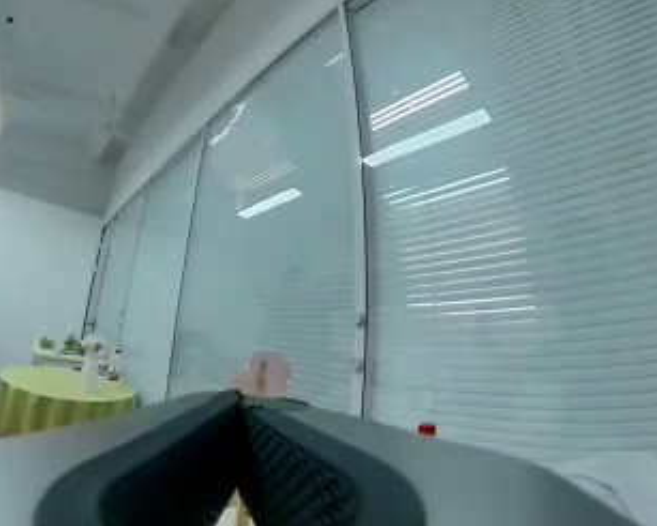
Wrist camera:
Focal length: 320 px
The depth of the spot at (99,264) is 10.4 ft.
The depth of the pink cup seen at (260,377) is 1.1 ft.
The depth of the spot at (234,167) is 4.5 ft.
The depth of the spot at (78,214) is 10.5 ft.
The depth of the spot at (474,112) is 2.3 ft.
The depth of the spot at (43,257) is 9.3 ft.
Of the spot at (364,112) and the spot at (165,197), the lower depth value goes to the spot at (364,112).
